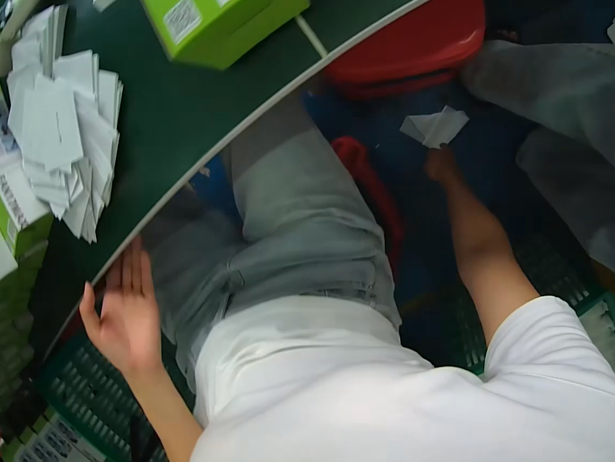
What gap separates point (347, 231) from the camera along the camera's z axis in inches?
15.76

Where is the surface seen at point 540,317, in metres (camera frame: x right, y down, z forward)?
(0.188, 0.078, 0.221)

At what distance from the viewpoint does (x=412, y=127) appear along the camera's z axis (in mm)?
833

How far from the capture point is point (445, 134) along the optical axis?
2.688 ft

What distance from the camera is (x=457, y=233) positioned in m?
0.43

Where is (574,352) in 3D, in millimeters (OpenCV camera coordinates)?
(182, 94, 169)

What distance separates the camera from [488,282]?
312mm

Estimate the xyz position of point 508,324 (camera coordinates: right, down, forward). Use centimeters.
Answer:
(17.0, 8.7, 24.5)

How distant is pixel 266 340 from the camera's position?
12.41 inches

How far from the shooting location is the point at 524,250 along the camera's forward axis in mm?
834

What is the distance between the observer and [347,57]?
403 mm

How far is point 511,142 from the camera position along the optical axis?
2.511 feet
